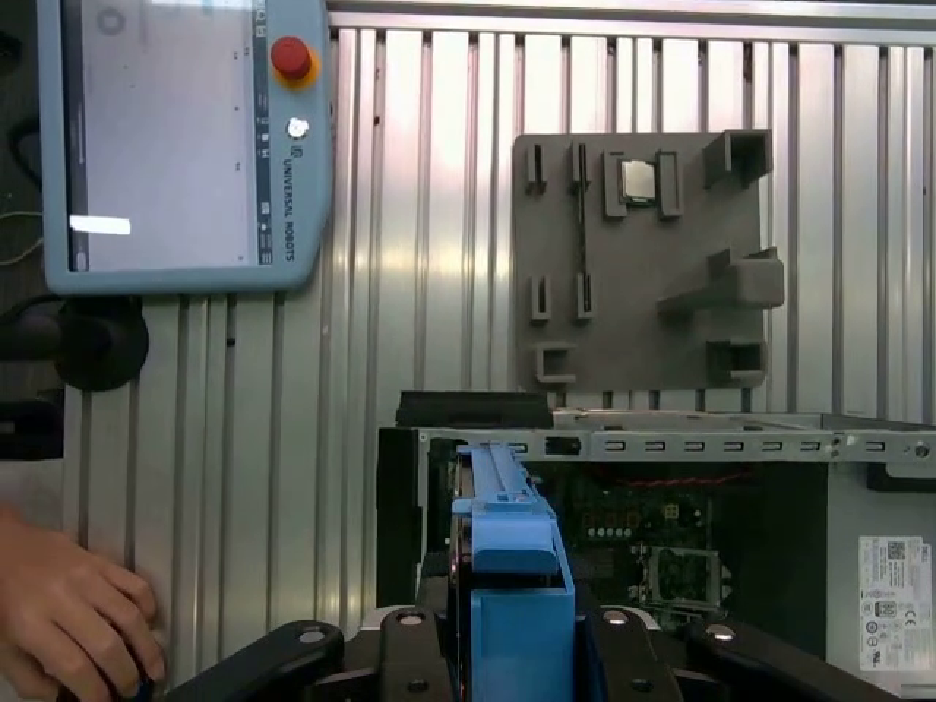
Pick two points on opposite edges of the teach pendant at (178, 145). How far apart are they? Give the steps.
Physical span ≈ 23.2 cm
Opposite edges: (40, 148), (331, 143)
Span in pixels = √((331 − 40)² + (148 − 143)²) = 291 px
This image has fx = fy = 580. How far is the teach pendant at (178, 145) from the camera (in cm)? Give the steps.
Depth = focal length × physical span ÷ span in pixels = 580 × 23.2 ÷ 291 = 46.2 cm
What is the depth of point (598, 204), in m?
0.486
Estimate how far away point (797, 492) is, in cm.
36.3
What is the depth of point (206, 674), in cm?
9.3
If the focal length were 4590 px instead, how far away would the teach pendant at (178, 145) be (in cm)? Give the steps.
Depth = focal length × physical span ÷ span in pixels = 4590 × 23.2 ÷ 291 = 365.9 cm
